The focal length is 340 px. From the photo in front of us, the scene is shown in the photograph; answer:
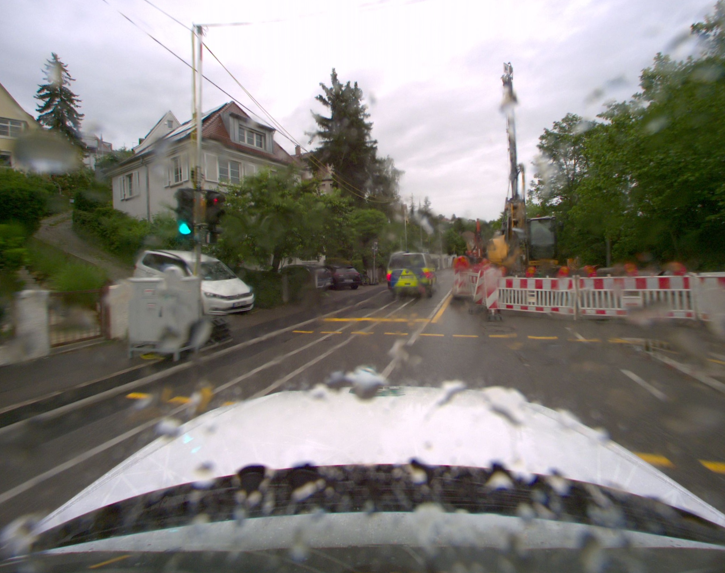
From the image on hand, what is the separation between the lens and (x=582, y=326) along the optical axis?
25.4ft

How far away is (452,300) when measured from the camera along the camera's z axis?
12810 mm

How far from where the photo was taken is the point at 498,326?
316 inches

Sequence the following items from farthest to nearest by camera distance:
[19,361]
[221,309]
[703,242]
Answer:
1. [703,242]
2. [221,309]
3. [19,361]

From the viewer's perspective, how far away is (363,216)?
84.6 feet

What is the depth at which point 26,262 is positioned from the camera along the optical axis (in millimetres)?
5927

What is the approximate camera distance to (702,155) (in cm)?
1412

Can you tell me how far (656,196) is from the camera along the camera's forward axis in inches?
542

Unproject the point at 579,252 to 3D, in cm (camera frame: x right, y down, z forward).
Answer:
(1905, -295, 2903)

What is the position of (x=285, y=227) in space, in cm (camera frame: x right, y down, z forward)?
(-260, -199, 1145)

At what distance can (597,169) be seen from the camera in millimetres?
16915

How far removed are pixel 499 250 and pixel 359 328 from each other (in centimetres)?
806

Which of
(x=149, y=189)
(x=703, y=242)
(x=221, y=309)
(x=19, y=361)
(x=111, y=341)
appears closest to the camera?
(x=19, y=361)

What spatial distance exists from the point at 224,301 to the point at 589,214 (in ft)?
84.5

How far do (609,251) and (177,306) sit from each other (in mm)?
27826

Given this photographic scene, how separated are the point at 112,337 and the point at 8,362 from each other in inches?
64.1

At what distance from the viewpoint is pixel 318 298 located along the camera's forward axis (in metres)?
15.1

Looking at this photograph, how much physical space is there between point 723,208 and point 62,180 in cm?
5346

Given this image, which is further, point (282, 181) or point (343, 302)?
point (343, 302)

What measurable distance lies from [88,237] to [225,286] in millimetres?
13694

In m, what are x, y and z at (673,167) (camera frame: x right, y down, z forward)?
(11.79, -4.45, 12.18)

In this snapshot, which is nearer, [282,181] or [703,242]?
[282,181]

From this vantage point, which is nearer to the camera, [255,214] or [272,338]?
[272,338]
